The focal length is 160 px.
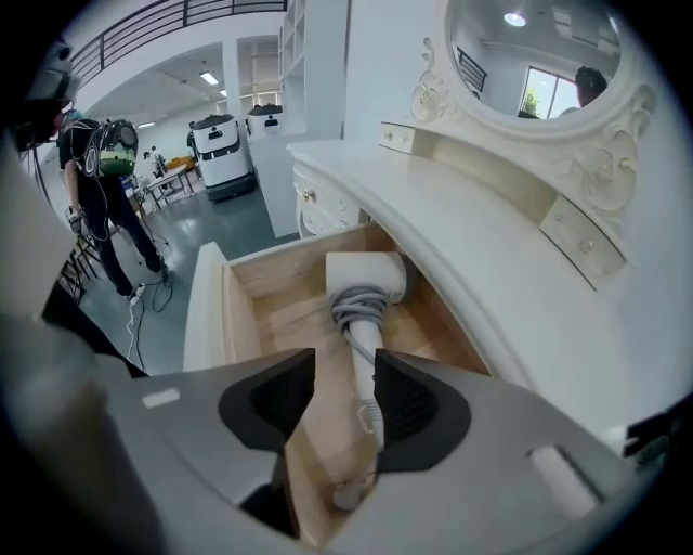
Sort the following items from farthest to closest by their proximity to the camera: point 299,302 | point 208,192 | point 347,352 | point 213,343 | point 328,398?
point 208,192, point 299,302, point 347,352, point 328,398, point 213,343

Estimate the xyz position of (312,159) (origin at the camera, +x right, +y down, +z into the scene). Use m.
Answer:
(-0.082, -0.265, 0.331)

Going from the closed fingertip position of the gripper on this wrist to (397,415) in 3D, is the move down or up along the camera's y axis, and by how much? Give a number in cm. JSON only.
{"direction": "down", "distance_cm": 2.1}

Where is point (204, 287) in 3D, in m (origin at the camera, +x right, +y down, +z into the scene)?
(-0.144, 0.014, 0.133)

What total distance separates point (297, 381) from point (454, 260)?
0.151m

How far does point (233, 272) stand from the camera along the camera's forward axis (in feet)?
0.614

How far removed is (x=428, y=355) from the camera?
204mm

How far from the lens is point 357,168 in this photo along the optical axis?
11.23 inches

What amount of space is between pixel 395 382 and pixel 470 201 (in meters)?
0.300

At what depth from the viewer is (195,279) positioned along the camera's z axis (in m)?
0.137

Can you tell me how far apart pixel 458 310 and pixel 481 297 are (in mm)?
21

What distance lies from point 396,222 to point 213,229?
1.968m

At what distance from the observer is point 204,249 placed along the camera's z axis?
16.4 cm

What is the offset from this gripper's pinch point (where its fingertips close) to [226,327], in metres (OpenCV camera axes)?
(-0.105, -0.003, 0.021)

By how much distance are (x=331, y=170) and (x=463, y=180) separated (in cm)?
30.4

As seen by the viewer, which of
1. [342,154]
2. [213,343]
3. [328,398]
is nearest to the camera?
[213,343]

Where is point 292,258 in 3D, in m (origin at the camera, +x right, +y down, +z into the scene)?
(-0.078, -0.022, 0.225)

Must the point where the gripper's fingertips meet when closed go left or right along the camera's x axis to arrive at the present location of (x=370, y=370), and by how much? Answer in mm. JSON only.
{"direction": "right", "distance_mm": 30}

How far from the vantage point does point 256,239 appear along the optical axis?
4.319 ft

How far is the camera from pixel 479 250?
0.144 metres

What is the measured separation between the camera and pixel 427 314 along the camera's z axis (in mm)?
242

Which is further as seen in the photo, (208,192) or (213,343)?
(208,192)

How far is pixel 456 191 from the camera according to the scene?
0.249 metres

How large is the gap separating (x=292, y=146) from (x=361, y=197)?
0.452 metres

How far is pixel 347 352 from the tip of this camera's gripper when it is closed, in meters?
0.110

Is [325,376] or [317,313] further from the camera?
[317,313]

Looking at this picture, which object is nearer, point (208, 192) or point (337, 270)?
point (337, 270)
